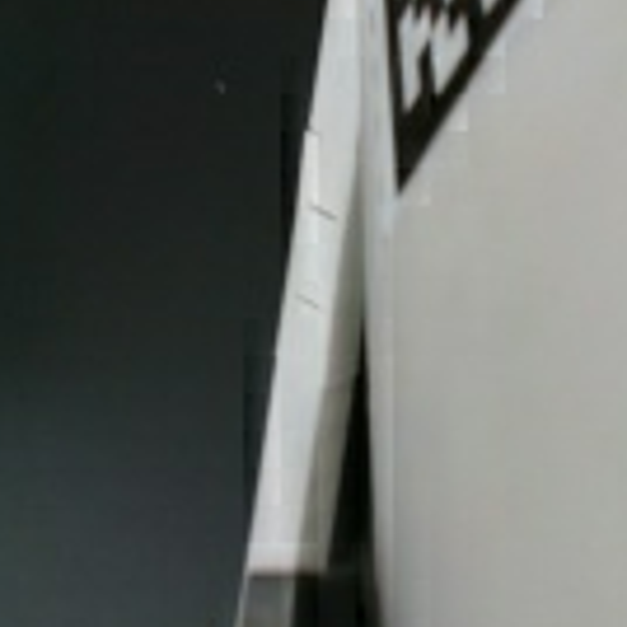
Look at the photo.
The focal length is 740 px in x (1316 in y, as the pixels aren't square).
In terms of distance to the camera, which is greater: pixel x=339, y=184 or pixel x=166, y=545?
pixel x=166, y=545
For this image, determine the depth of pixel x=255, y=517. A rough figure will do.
300mm
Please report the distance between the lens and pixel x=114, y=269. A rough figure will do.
365mm
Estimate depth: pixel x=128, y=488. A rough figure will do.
364mm
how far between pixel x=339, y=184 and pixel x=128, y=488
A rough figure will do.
153mm
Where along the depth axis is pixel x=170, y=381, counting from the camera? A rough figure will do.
350mm
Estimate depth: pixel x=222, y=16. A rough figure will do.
331mm
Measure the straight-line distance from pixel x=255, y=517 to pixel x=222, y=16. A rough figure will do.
126mm
